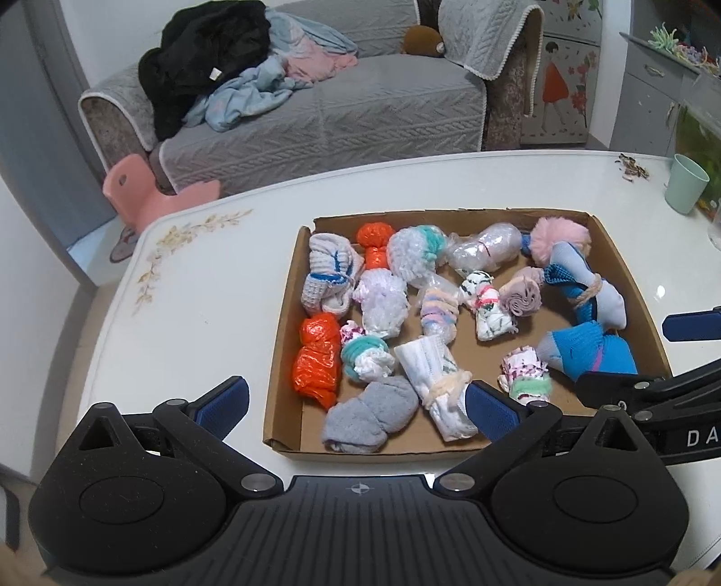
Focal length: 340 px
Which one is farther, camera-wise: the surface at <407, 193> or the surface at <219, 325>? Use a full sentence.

Comparing the surface at <219, 325> and the surface at <407, 193>, the more distant object is the surface at <407, 193>.

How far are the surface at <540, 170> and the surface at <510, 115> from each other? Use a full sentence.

The vector from the surface at <540, 170> to the surface at <510, 115> has a length of 73.1 cm.

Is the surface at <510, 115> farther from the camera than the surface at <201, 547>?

yes

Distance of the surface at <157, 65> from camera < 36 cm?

no

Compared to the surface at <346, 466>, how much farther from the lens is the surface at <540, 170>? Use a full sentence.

In this image, the surface at <540, 170> is behind the surface at <346, 466> by roughly 19.3 cm.

